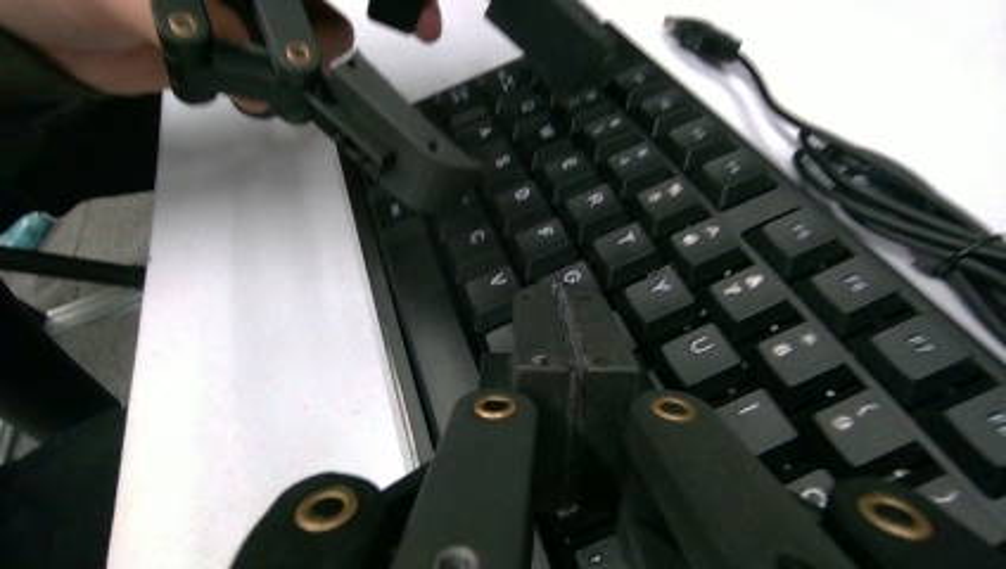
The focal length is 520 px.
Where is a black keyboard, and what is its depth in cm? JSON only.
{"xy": [634, 207], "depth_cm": 15.6}
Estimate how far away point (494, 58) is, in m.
0.250
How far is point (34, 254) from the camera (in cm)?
106.7
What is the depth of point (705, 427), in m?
0.062
